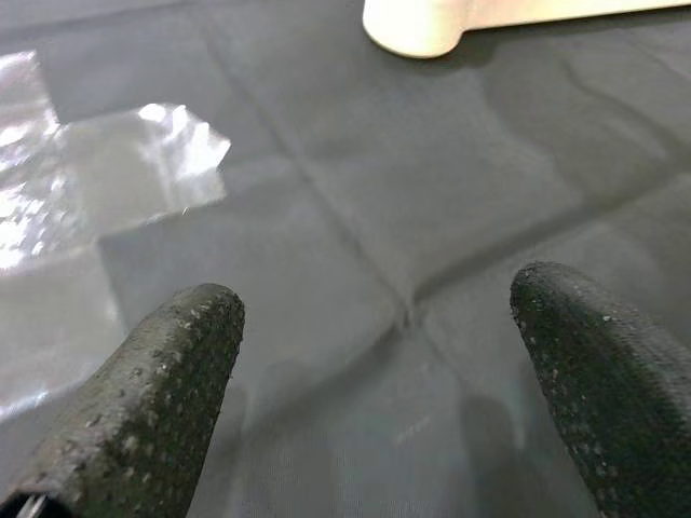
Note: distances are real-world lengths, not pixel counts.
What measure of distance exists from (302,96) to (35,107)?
114 millimetres

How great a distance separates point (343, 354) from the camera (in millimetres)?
146

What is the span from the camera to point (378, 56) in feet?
0.775

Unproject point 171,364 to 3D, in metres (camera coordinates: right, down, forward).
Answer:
(-0.027, 0.016, 0.067)

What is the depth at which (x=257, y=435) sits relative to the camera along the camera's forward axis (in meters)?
0.128

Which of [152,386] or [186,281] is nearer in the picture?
[152,386]

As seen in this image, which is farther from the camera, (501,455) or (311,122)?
(311,122)

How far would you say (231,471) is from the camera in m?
0.122

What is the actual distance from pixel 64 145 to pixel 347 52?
0.474 feet

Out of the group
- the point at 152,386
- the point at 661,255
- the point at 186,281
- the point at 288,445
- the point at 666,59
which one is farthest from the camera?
the point at 666,59

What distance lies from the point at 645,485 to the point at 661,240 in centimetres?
16.9

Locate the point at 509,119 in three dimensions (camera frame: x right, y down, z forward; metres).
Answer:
(0.083, -0.073, 0.224)

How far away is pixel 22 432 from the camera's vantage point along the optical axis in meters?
0.117

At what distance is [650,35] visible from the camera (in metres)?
0.291

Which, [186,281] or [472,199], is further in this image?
[472,199]

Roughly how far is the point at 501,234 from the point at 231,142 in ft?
0.400

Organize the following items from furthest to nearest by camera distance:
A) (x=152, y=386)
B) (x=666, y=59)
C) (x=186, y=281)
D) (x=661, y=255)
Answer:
(x=666, y=59) > (x=661, y=255) > (x=186, y=281) > (x=152, y=386)

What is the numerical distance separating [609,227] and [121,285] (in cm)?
20.0

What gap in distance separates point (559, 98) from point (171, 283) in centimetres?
22.2

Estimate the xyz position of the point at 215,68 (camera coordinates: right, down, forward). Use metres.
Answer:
(-0.065, -0.094, 0.212)

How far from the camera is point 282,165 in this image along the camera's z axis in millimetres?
187

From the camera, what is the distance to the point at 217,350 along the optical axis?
0.270ft

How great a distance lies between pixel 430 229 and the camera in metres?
0.180
